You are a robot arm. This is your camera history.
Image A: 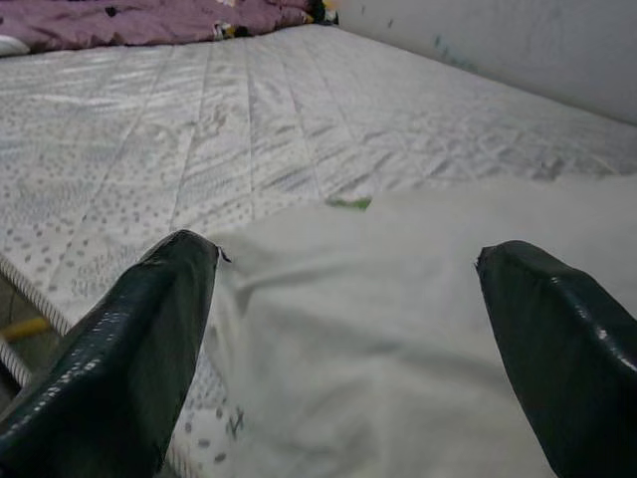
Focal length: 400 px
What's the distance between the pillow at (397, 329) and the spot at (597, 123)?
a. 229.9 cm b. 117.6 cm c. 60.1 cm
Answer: b.
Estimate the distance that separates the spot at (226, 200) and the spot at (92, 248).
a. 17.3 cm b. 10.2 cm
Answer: a.
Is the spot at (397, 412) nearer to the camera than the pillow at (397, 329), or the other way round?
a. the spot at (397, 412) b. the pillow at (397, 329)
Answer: a.
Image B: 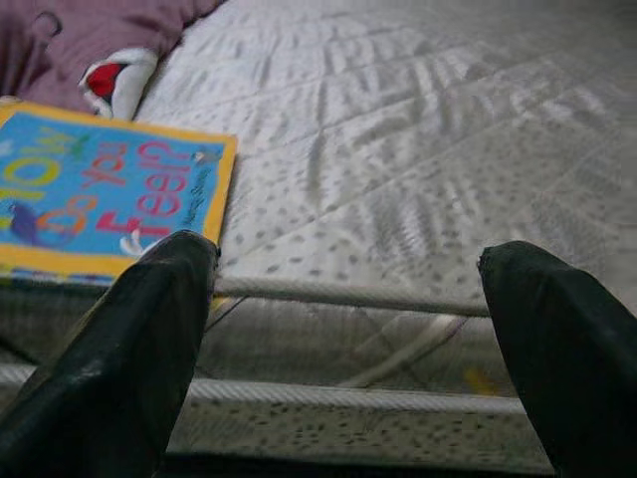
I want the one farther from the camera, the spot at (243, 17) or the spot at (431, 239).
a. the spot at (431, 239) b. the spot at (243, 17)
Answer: b.
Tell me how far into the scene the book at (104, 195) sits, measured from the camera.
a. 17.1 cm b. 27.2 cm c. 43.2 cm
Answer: b.
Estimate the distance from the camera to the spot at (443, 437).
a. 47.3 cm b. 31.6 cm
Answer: b.
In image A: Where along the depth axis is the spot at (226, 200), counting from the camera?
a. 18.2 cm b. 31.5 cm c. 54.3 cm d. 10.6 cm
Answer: c.
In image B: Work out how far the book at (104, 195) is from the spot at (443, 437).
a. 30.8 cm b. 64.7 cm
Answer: a.
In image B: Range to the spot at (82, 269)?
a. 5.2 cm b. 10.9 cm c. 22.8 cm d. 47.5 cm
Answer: c.
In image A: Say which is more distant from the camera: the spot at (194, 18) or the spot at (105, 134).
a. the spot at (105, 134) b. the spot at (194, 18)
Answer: b.
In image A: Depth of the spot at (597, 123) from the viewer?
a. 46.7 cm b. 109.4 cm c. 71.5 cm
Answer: b.
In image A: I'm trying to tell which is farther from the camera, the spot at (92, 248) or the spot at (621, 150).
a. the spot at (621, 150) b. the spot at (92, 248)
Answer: a.
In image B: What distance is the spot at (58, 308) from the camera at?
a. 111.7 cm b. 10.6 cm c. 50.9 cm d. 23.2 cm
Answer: d.
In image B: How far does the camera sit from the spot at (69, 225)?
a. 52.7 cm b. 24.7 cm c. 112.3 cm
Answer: b.
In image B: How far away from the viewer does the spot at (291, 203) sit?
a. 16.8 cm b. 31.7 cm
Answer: b.
